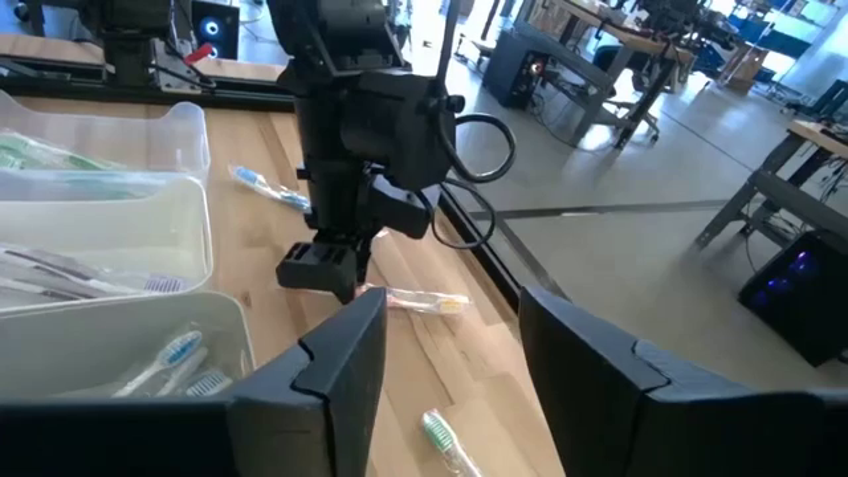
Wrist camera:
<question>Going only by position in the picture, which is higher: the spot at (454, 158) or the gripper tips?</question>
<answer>The spot at (454, 158)</answer>
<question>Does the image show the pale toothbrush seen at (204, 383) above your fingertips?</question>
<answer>No</answer>
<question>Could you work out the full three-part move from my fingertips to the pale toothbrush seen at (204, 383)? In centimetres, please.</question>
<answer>Left: 16.3 cm / down: 14.8 cm / forward: 14.9 cm</answer>
